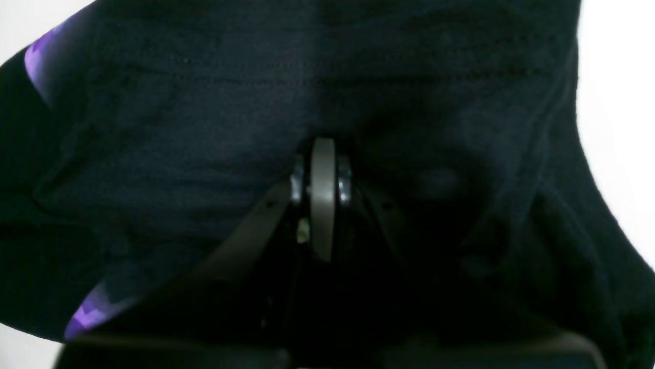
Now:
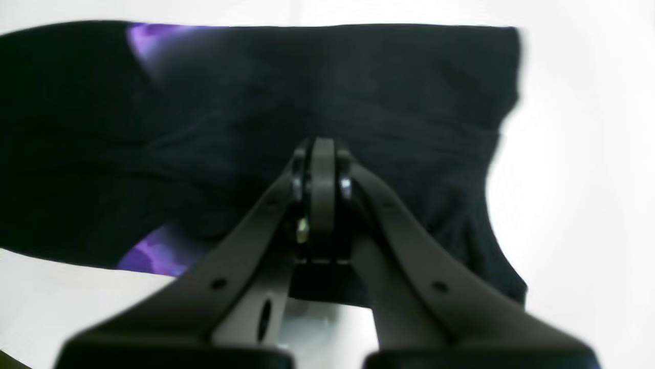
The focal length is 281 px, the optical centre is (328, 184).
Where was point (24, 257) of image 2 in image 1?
out of view
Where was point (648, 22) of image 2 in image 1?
out of view
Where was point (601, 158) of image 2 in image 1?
out of view
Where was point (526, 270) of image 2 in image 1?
out of view
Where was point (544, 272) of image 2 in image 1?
out of view
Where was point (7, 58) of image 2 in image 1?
out of view
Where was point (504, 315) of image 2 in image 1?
on the gripper
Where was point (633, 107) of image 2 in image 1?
out of view
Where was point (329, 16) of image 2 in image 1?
out of view
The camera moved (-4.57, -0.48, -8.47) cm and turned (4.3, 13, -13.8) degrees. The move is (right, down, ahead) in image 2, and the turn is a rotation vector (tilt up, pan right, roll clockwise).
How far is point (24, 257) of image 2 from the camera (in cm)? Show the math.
In image 1: out of view, so can't triangulate
Estimated depth ≈ 18.1 cm
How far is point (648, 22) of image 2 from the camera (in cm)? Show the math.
In image 1: out of view, so can't triangulate
Estimated depth ≈ 19.0 cm
